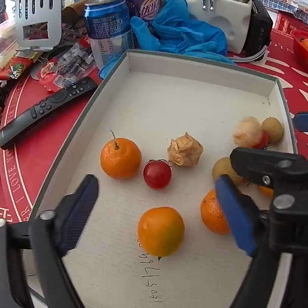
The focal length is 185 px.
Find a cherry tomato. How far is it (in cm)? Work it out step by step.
Location: (156, 174)
Endpoints: (157, 159), (157, 189)
Span in pixels = 189 − 159 = 30 px
Physical span ≈ 2.5 cm
Distance from the camera = focal length × physical span ÷ span in pixels = 185 × 2.5 ÷ 30 = 15.4 cm
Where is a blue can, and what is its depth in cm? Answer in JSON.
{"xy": [107, 25], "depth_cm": 20.1}
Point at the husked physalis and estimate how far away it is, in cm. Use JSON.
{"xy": [185, 149], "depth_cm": 14.7}
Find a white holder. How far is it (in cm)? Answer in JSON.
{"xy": [224, 17], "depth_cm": 24.2}
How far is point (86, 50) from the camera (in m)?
0.278
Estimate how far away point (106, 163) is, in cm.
14.4
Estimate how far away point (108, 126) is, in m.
0.199
